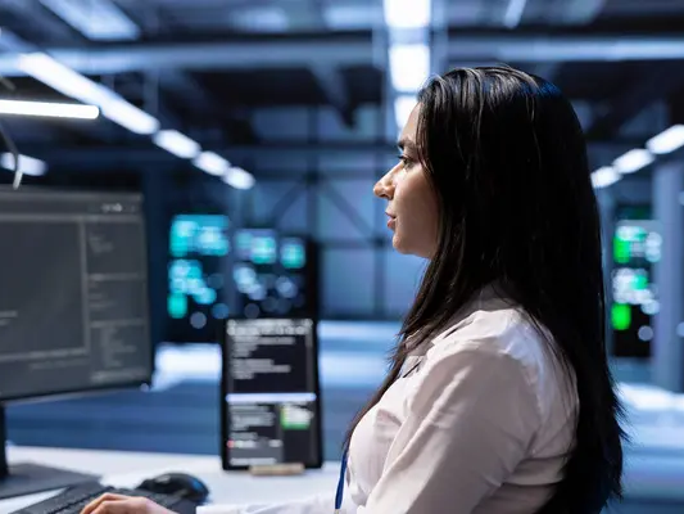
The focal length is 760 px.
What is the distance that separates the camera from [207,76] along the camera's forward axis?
11228mm

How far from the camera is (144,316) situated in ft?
6.23

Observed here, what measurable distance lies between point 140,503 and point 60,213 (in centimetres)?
82

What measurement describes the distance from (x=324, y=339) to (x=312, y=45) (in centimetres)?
898

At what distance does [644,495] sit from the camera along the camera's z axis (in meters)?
4.90

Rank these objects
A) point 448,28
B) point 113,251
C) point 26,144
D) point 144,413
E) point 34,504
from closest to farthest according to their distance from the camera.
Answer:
point 34,504 < point 113,251 < point 448,28 < point 144,413 < point 26,144

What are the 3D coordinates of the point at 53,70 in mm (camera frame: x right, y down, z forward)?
(-1939, -1254, 5167)

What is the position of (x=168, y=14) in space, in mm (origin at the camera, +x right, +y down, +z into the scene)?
(-1839, -2569, 8147)

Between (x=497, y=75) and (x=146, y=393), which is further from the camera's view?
(x=146, y=393)

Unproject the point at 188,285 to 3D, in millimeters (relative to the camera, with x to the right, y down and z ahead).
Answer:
(-2534, 475, 12622)

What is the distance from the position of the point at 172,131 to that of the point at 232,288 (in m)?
4.68

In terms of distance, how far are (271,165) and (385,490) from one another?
15695 mm

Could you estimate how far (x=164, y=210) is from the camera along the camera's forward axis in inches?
494

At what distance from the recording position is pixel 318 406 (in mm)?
1920

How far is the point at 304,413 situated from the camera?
1.91m

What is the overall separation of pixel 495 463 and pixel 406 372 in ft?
0.94

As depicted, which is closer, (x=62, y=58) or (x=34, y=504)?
(x=34, y=504)

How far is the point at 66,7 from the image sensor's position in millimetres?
7369

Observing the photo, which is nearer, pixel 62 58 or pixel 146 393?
pixel 62 58

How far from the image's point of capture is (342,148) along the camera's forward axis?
11.0 metres

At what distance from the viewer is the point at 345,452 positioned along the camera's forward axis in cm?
124

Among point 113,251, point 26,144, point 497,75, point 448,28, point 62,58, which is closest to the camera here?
point 497,75

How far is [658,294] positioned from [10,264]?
869 centimetres
